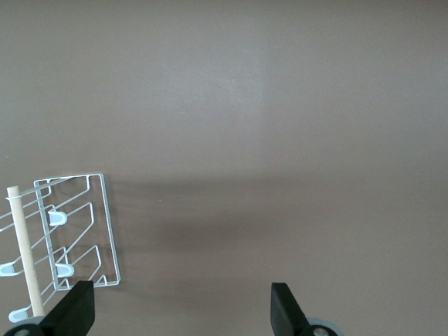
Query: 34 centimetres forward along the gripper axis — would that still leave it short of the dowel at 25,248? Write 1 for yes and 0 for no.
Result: 0
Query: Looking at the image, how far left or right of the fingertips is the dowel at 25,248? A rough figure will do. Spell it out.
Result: left by twenty-four centimetres
